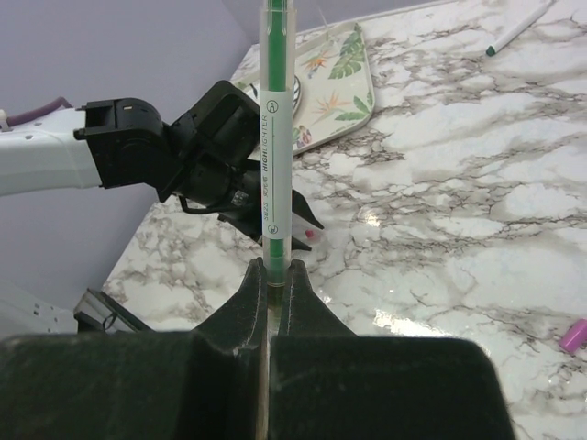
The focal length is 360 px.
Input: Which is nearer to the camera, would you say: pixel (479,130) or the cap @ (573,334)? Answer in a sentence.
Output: Between pixel (479,130) and the cap @ (573,334), the lens is nearest to the cap @ (573,334).
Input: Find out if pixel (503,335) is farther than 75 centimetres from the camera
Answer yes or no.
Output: No
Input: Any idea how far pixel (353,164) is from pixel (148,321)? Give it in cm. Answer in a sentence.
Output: The segment joining pixel (353,164) and pixel (148,321) has a length of 44.2 centimetres.
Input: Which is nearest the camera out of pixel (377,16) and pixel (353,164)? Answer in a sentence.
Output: Depth-wise, of pixel (377,16) and pixel (353,164), the nearer is pixel (353,164).
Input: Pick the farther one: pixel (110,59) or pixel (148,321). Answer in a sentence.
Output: Of pixel (110,59) and pixel (148,321), the camera is farther from pixel (110,59).
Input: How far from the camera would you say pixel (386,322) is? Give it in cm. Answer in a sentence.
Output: From the look of it, pixel (386,322) is 40.7 centimetres from the camera.
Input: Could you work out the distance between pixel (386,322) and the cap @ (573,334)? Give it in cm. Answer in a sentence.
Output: From pixel (386,322) to the cap @ (573,334) it is 17.0 centimetres.
